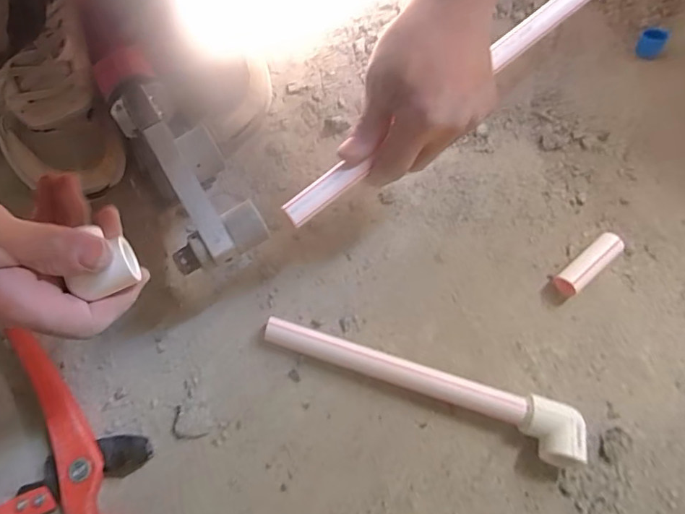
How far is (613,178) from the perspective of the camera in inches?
20.16

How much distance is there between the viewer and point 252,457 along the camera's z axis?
391 mm

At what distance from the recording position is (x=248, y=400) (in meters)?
0.40

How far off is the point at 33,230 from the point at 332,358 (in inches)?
10.18

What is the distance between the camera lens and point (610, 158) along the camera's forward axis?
0.52 metres

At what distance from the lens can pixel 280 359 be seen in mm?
416

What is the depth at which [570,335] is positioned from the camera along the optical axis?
0.46m

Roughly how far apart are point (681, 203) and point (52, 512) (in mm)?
599

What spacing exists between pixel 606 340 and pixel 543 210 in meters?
0.12

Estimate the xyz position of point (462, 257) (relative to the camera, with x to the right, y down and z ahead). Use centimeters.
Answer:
(9.9, -0.2, 46.5)

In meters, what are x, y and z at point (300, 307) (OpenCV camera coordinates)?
(-0.041, 0.043, 0.432)

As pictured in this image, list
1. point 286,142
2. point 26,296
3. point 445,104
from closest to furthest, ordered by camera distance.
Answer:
point 26,296 → point 445,104 → point 286,142

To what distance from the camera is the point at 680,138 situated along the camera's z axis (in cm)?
53.0

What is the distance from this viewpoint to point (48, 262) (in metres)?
0.24

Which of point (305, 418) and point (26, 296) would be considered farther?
point (305, 418)

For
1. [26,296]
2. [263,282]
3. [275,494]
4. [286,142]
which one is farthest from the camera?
[286,142]

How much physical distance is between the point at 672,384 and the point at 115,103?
0.51 metres

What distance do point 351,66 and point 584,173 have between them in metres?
0.24

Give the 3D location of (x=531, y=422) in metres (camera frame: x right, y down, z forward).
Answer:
(0.131, 0.120, 0.405)

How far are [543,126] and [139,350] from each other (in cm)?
44.0

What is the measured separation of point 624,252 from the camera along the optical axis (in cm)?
49.3

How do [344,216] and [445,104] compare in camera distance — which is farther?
[344,216]
